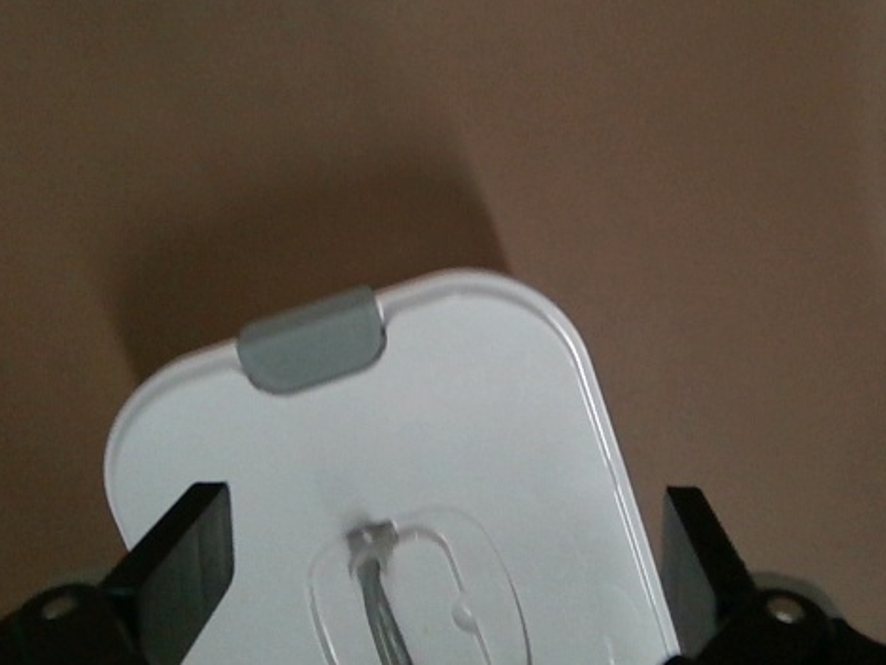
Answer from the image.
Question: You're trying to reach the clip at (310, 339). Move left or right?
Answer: left

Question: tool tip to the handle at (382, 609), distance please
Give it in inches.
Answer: about 9.8 inches

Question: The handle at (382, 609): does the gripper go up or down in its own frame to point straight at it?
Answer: down

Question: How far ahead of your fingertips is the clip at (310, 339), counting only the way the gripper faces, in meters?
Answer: about 0.179 meters

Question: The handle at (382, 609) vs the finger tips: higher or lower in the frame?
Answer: lower

